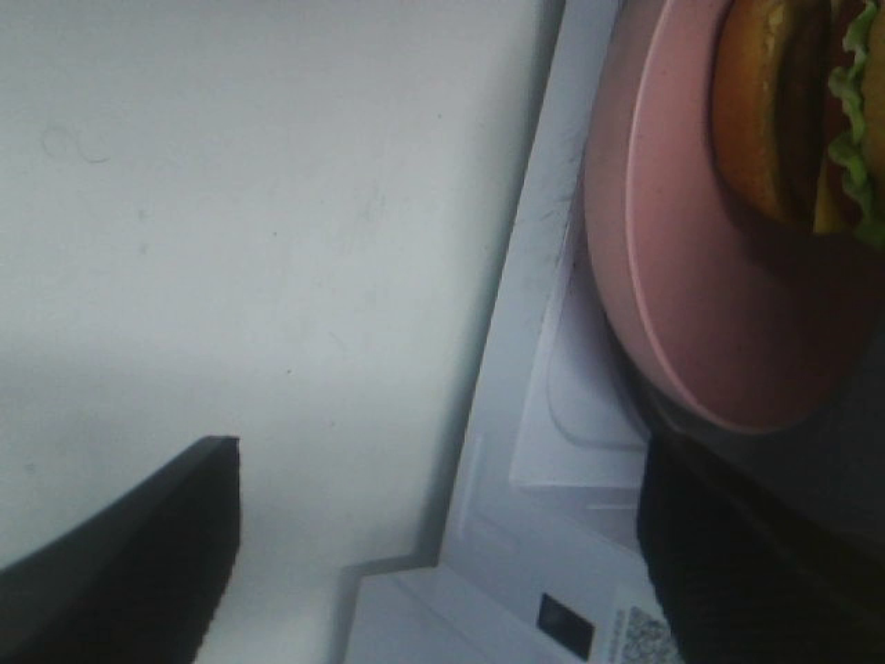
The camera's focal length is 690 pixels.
distance, fingertips to the burger ... 241 mm
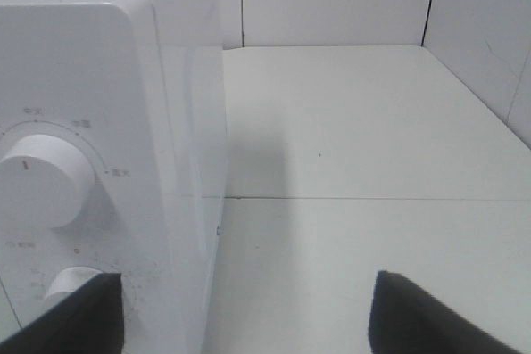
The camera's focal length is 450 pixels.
distance, fingertips to the round knob @ (x=44, y=179) ... 103 mm
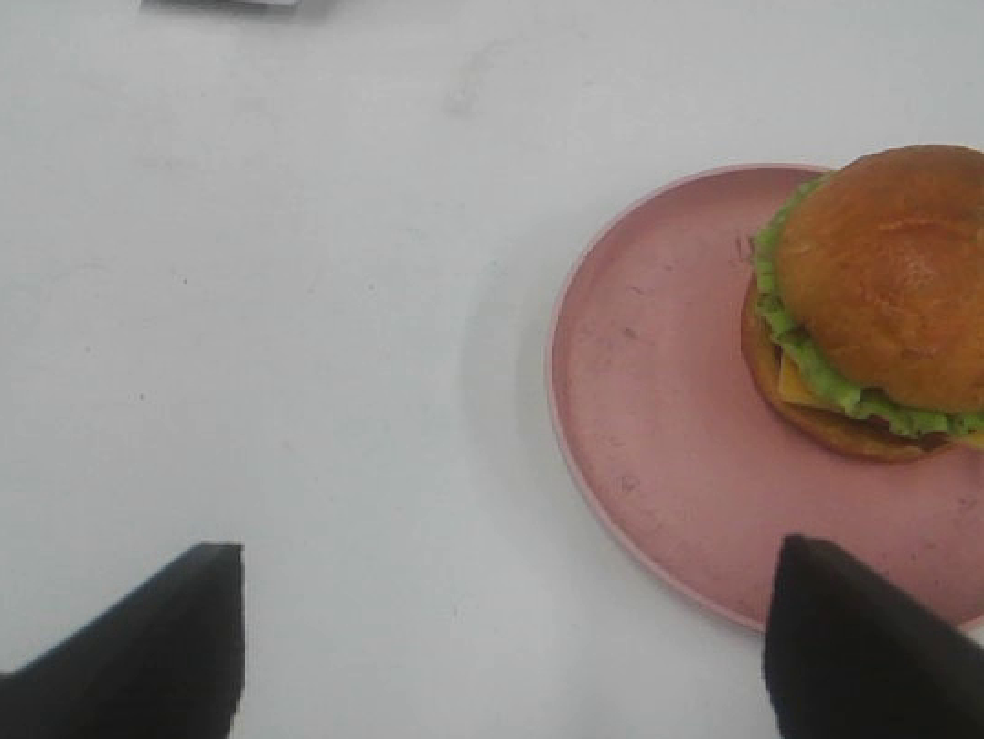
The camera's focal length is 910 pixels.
distance, fingertips to the pink plate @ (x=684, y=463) ... 246 mm
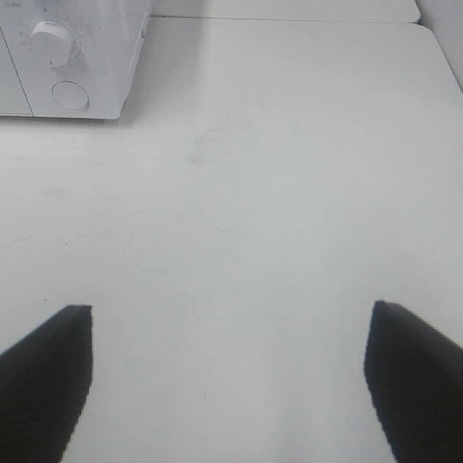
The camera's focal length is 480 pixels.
distance, fingertips to the round knob @ (x=55, y=43) ... 383 mm
